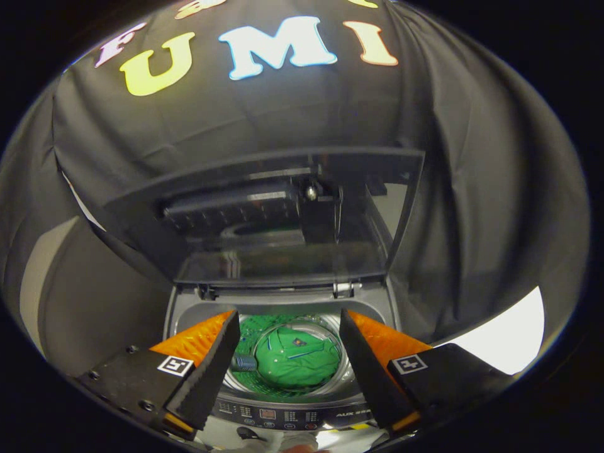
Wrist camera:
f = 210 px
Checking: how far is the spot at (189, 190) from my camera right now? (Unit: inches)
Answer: About 7.1in
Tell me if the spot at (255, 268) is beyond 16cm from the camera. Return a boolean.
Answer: True
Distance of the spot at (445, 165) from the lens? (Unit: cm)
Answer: About 57.2cm
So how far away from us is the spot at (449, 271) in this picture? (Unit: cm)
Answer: About 67.5cm
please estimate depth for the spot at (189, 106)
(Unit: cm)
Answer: About 50.1cm
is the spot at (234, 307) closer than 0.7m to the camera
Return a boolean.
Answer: True
